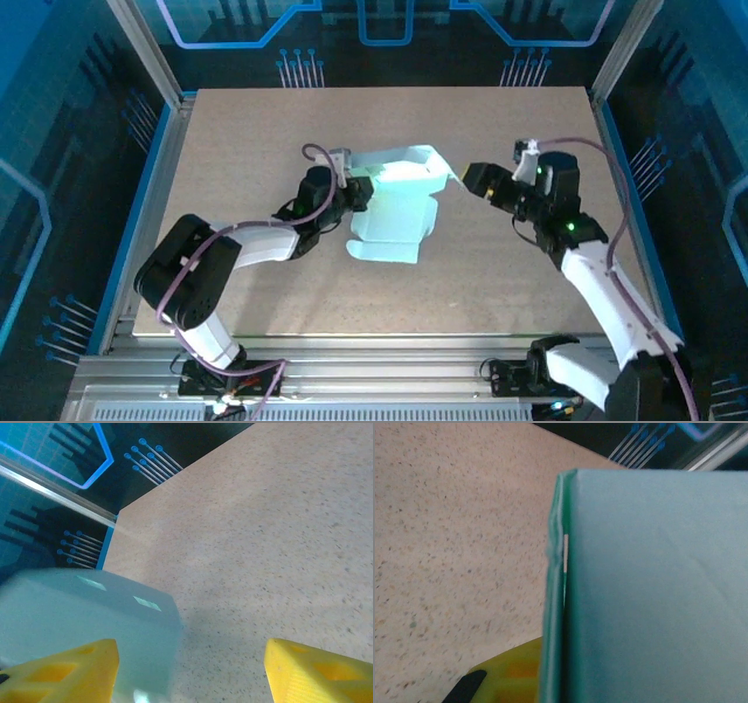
Operator: Is the box at pixel <93, 621> less than 0.03 metres from the gripper's fingertips? (yes/no)
Robot: no
